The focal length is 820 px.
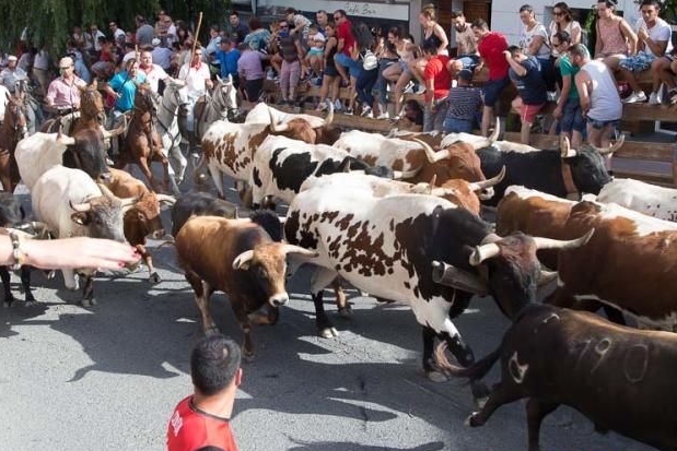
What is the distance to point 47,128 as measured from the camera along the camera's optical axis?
11.6 metres

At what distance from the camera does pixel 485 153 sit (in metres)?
8.99

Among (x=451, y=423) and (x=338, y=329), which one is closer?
(x=451, y=423)

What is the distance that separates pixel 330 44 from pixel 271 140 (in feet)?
15.7

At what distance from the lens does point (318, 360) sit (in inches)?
268

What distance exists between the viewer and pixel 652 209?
22.9ft

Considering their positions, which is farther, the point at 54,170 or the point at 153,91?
the point at 153,91

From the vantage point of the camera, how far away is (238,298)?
6.70 m

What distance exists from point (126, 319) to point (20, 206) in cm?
195

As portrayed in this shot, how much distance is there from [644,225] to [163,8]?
59.7 ft

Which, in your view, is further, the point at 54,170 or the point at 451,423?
the point at 54,170

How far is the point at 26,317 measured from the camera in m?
7.97

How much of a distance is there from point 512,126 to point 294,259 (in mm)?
4840

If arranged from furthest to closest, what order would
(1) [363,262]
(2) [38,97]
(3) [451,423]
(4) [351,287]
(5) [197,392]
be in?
1. (2) [38,97]
2. (4) [351,287]
3. (1) [363,262]
4. (3) [451,423]
5. (5) [197,392]

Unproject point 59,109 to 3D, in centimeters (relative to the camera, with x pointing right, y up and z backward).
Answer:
(-425, 177, -1246)

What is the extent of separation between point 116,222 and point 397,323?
2821 millimetres

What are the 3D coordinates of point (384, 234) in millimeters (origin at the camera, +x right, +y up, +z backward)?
(369, -68, -6641)

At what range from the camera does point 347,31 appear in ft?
45.4

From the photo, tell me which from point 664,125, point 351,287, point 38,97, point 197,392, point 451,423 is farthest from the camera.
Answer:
point 38,97

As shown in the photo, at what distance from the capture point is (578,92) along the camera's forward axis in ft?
30.8

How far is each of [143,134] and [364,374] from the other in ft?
20.3

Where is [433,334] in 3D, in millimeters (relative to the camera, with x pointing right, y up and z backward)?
(727, -833, -6356)

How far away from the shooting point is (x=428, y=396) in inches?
242
